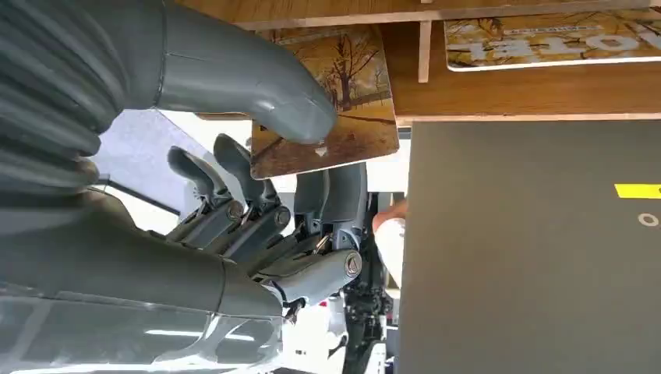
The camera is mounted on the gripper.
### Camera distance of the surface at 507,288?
around 21.2 centimetres

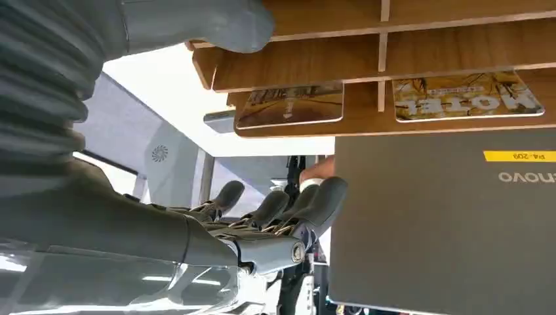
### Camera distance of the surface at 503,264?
around 22.4 centimetres

